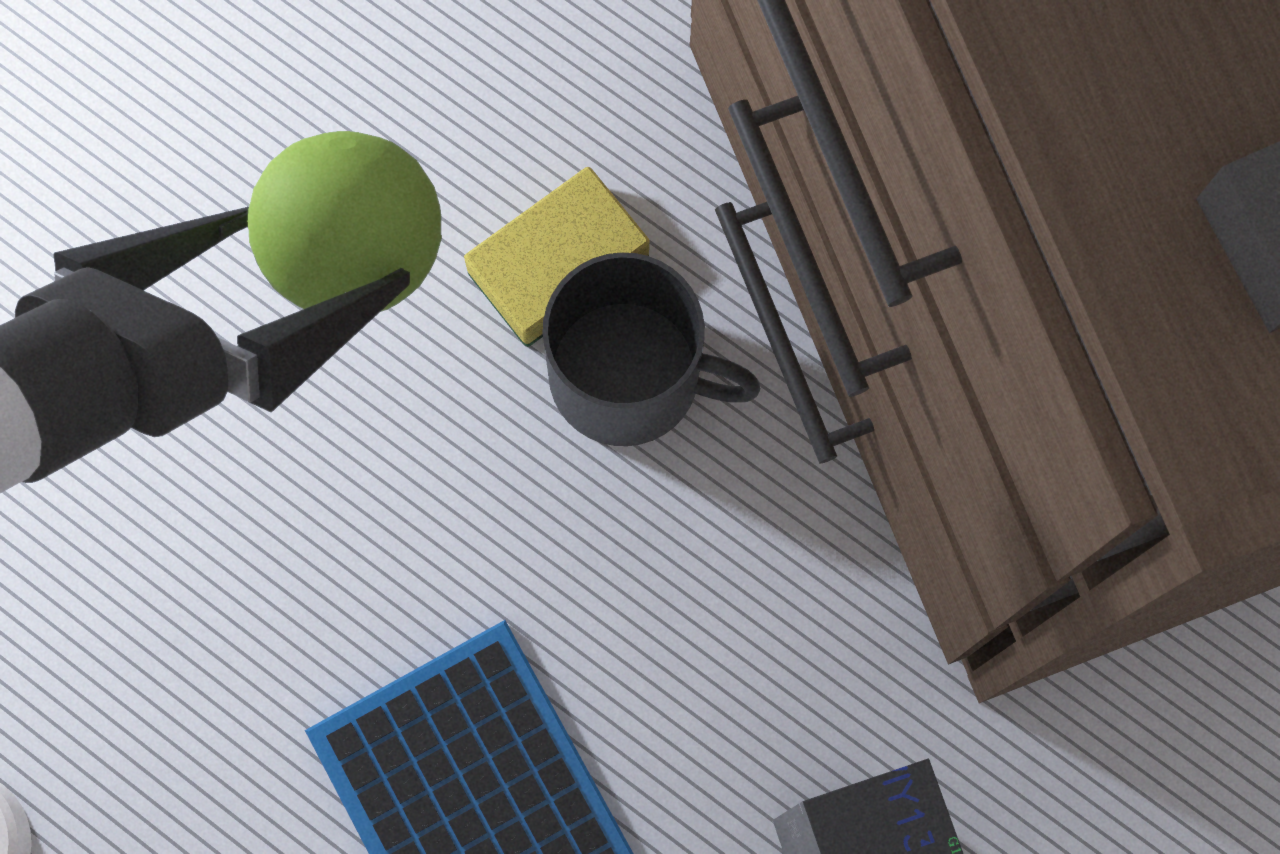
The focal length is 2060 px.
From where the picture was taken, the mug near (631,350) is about 1.23 meters away.
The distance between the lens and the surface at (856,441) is 1.20 meters.
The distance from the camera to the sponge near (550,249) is 1.22 meters.
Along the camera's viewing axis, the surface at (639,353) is 1.23 meters out.
